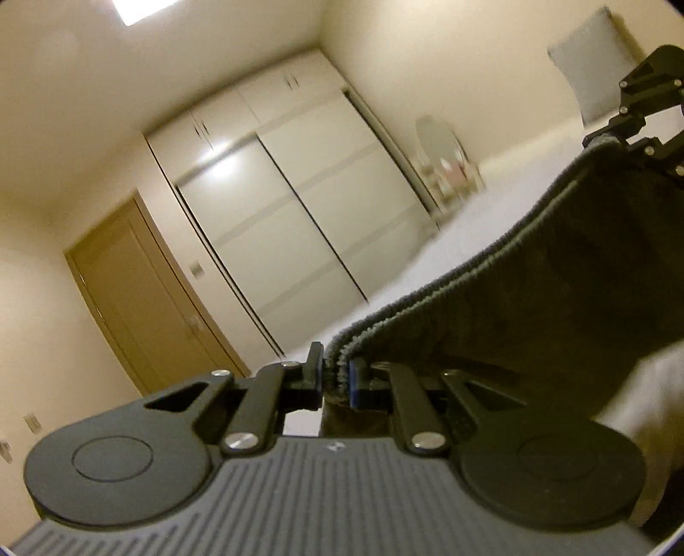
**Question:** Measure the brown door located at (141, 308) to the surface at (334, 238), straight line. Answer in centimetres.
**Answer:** 148.1 centimetres

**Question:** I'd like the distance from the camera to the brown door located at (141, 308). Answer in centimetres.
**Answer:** 189.7 centimetres

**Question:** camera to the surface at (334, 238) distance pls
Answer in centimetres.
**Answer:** 228.7 centimetres

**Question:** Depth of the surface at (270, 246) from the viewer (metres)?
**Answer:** 2.185 metres

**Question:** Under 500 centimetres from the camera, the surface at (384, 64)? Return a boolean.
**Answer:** true

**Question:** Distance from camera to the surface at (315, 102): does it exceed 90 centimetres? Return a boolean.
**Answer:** true

